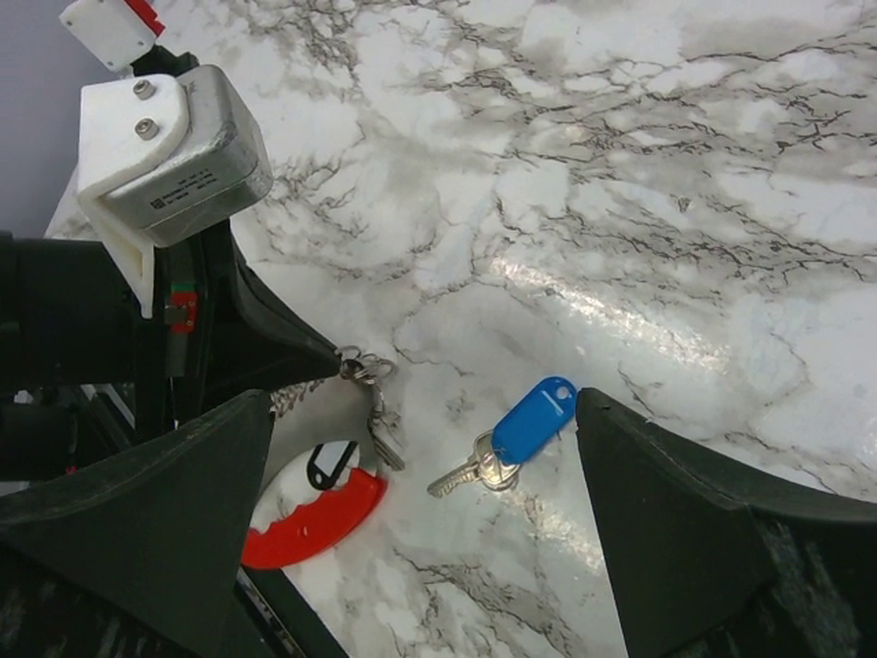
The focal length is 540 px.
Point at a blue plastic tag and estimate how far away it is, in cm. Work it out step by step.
Pixel: (546, 407)
Edges: (499, 456), (570, 384)
Apparent size = √((570 - 499)² + (456 - 384)²) = 101 px
Actual size ≈ 4.7 cm
Depth = focal length × actual size / apparent size = 540 × 4.7 / 101 = 25.1 cm
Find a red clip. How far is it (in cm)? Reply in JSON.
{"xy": [318, 524], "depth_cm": 29.7}
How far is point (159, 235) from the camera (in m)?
0.156
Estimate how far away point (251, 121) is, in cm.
16.4
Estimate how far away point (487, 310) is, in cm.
27.7
